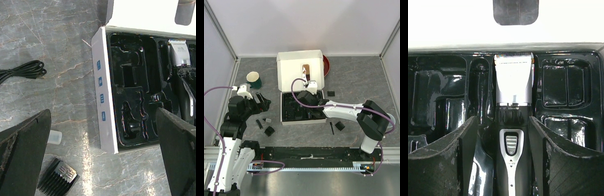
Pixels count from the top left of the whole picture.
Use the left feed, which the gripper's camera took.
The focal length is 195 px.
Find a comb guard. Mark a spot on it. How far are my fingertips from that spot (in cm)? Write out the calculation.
Where the fingertips would meet: at (103, 112), depth ≈ 14.9 cm
Comb guard: at (58, 186), depth ≈ 29.7 cm
Forward = object depth − fingertip depth = 29.7 − 14.9 = 14.8 cm
Right of the fingertips ≈ -7.1 cm
Down from the fingertips ≈ 13.3 cm
Total distance = √(forward² + right² + down²) = √(14.8² + (-7.1)² + 13.3²) = 21.1 cm
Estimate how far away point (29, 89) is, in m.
0.316
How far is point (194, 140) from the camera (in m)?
0.085
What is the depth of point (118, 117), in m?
0.309
